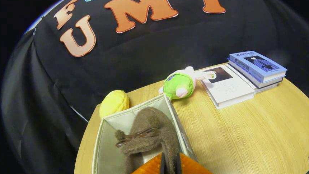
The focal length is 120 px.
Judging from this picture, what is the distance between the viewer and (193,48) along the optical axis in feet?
2.185

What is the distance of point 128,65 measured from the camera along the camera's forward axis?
74.4cm

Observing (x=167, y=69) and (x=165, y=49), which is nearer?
(x=165, y=49)

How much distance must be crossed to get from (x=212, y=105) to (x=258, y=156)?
0.874ft

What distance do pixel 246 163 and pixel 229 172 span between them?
5.6 centimetres

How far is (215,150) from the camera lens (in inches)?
9.40

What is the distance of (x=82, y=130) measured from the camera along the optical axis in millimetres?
872

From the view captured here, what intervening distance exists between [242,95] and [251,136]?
0.169 metres

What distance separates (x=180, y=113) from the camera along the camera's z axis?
1.374 ft

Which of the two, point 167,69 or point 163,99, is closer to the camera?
point 163,99

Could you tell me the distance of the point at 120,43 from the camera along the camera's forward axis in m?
0.654

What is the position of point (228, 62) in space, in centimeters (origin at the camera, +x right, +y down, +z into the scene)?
(39.2, -17.1, 54.1)

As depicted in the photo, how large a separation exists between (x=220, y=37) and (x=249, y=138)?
0.674 meters

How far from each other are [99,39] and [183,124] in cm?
72.1

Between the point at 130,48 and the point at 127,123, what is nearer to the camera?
the point at 127,123

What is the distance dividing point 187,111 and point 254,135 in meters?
0.258

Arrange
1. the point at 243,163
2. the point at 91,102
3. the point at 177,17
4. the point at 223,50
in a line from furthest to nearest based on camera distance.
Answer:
the point at 91,102
the point at 223,50
the point at 177,17
the point at 243,163

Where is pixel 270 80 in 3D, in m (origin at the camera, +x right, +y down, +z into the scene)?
(0.413, -0.056, 0.275)

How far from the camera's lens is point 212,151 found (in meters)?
0.240

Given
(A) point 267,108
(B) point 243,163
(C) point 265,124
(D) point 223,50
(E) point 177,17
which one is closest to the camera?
(B) point 243,163

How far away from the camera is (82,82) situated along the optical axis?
803 mm

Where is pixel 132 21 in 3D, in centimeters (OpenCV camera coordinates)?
(-13.8, -44.4, 57.6)

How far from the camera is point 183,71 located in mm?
442
